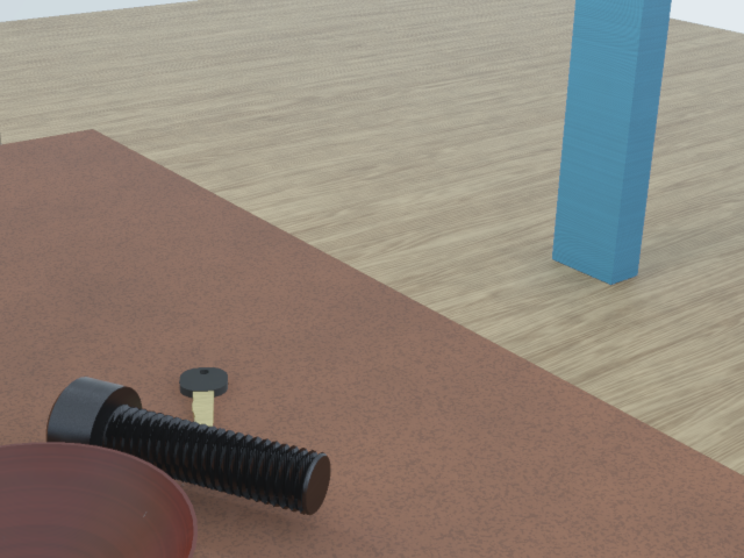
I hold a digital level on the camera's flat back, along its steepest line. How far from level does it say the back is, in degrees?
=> 66
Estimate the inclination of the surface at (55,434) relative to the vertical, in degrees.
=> 17
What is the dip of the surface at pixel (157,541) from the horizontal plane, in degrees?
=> 41
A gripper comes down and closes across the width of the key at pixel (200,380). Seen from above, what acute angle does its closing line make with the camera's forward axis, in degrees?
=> 84
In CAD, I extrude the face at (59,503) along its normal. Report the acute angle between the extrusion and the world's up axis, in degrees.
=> 39
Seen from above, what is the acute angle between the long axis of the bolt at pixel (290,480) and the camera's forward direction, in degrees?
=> 68
